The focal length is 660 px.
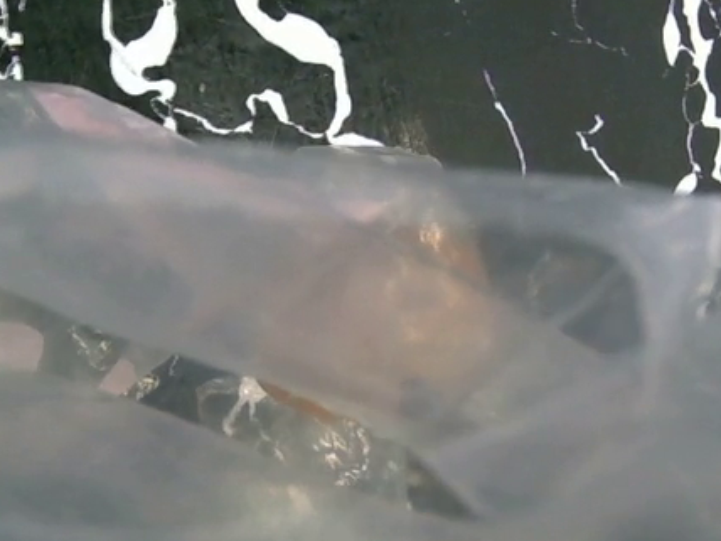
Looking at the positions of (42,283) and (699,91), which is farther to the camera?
(699,91)

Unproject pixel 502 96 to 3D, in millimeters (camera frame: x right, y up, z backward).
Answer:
(45, 55, -216)

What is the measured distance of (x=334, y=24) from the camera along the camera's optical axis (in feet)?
0.644

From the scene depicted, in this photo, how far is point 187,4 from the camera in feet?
0.599

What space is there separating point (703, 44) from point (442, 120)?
0.330 ft

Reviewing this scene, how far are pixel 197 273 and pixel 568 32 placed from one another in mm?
143

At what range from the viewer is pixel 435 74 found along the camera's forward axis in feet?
0.682

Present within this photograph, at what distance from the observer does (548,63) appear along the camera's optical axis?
0.220m

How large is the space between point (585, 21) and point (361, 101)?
0.266 feet

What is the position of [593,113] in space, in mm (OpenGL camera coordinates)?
(77, 51, -227)

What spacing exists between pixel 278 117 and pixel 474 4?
0.071 meters

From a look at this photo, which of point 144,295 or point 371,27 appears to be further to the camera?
point 371,27

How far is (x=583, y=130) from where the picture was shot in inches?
8.92

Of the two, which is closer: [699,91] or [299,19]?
[299,19]

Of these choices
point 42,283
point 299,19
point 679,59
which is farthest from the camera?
point 679,59

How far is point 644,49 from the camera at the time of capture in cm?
23.1

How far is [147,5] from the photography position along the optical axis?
179 millimetres

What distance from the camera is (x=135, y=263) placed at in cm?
16.5

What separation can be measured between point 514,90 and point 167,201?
0.116 m

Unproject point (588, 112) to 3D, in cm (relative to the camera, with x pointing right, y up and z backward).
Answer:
(7.5, 5.2, -22.6)

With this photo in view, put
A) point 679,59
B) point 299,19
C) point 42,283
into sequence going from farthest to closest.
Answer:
point 679,59 > point 299,19 > point 42,283

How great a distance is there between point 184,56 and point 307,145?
1.67 inches

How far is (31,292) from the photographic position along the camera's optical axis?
0.158 meters
